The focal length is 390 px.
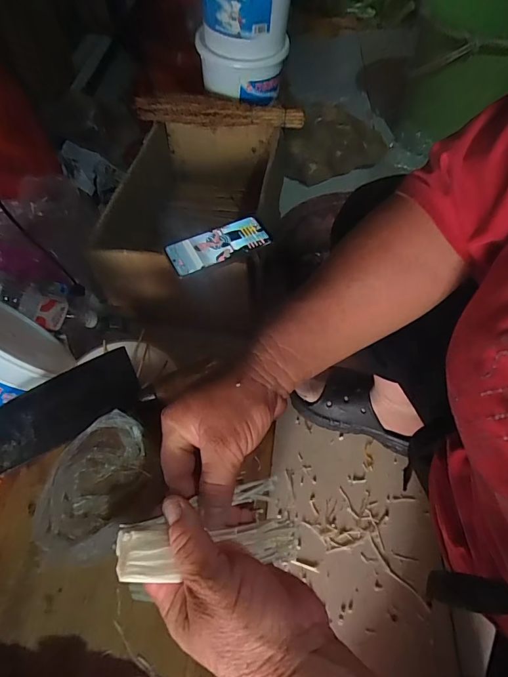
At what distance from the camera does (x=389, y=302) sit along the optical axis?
290 millimetres

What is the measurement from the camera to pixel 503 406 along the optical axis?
213 millimetres

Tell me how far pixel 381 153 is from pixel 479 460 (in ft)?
3.26

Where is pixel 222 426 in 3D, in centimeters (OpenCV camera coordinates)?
(-2.1, 5.8, 25.6)

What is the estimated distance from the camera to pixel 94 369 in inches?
18.52

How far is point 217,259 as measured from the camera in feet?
1.93

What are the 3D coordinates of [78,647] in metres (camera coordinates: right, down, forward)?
(-0.149, 0.262, 0.331)

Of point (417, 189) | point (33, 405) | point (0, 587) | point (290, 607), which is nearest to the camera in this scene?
point (290, 607)

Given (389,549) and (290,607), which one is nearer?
(290,607)

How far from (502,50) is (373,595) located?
1115mm

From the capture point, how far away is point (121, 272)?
65.0cm

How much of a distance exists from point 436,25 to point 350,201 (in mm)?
787

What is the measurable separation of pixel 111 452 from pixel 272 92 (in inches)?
31.40

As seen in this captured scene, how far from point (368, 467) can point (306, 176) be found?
742 mm

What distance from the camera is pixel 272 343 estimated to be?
0.28m

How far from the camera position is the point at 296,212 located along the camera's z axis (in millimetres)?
833

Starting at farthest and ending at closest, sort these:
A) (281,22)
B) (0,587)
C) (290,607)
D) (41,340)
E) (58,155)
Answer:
(58,155)
(281,22)
(41,340)
(0,587)
(290,607)

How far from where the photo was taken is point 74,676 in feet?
1.05

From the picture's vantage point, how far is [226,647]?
0.20m

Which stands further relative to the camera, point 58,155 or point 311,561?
point 58,155

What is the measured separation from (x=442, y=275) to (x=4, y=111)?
0.79 m

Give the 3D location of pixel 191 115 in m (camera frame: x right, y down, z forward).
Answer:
(-0.127, -0.457, 0.800)

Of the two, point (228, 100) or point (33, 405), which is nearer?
point (33, 405)
